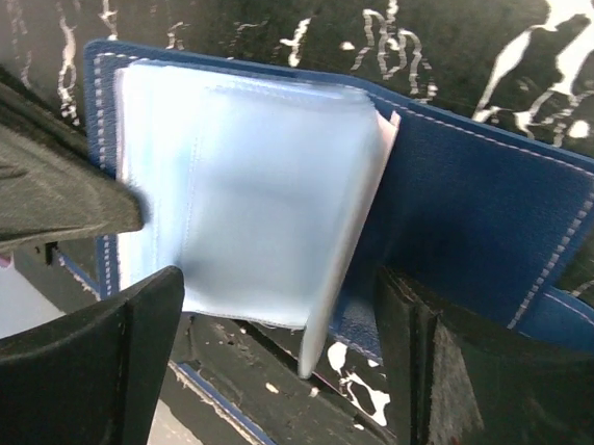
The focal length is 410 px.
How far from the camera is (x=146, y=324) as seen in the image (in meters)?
0.11

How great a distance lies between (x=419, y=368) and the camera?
97mm

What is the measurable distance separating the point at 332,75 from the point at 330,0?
0.02 m

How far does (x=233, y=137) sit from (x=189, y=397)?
0.21m

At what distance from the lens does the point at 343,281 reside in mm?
161

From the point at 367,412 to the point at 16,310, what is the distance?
35.9 centimetres

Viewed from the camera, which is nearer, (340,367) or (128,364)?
(128,364)

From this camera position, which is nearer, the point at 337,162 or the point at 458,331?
the point at 458,331

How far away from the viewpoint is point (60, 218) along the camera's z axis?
12.6 centimetres

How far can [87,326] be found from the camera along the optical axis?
0.09m

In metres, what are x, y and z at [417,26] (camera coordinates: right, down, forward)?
(0.036, -0.058, 0.120)

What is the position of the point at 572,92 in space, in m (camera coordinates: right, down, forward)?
(0.073, -0.034, 0.106)

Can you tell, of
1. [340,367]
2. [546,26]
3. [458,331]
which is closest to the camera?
[458,331]

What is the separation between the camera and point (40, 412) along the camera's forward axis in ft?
0.20

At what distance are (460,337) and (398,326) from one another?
1.35 inches

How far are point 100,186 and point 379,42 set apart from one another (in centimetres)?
9.6

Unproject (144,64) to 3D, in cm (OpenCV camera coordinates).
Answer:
(-4.1, -4.2, 11.0)

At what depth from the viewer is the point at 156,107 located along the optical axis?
11.5 centimetres

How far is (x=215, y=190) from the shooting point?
0.13 meters

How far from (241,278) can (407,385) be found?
0.07 m

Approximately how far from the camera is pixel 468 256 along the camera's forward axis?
13.2cm

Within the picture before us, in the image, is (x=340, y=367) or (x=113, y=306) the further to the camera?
(x=340, y=367)

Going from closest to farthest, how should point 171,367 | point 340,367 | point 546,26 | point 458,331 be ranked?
point 458,331, point 546,26, point 340,367, point 171,367
